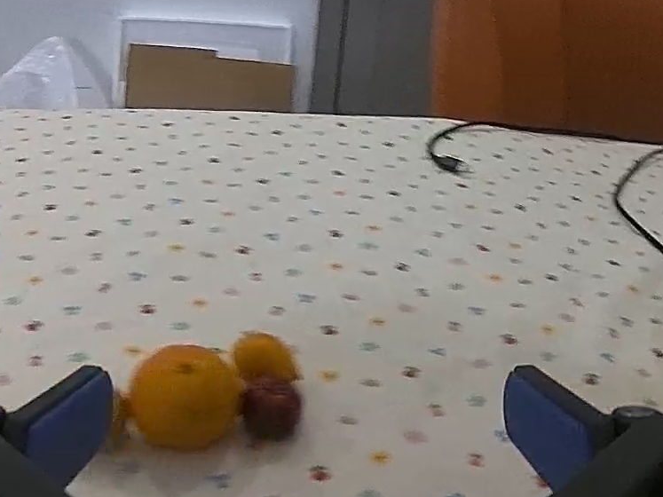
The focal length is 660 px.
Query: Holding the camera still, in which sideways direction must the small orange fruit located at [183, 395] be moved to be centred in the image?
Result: right
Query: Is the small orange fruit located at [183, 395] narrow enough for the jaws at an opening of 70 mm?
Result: yes
